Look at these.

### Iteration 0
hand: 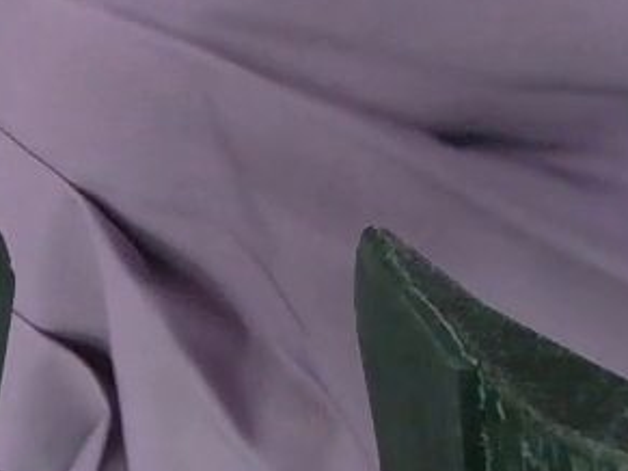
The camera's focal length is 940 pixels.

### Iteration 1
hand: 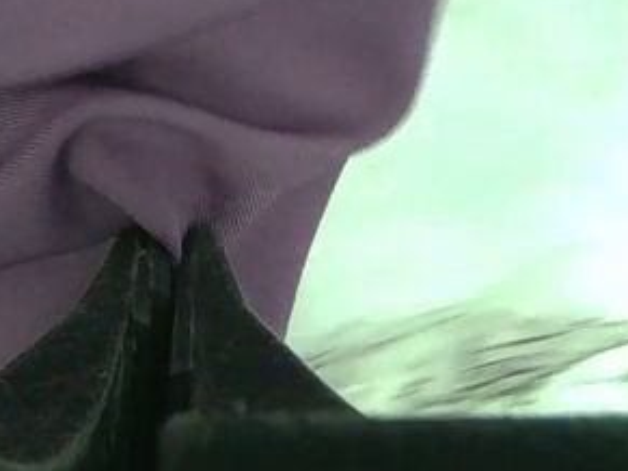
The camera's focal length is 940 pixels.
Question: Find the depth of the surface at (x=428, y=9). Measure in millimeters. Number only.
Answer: 159

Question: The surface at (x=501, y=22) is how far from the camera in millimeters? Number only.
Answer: 167

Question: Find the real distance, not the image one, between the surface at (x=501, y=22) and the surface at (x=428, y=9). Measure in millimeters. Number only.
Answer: 16

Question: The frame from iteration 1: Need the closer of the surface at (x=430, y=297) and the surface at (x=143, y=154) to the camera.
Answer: surface at (x=143, y=154)

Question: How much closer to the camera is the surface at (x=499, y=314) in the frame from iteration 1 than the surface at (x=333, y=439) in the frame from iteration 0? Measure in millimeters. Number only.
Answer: 57

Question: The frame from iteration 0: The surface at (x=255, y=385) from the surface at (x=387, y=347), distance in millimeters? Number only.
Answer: 136

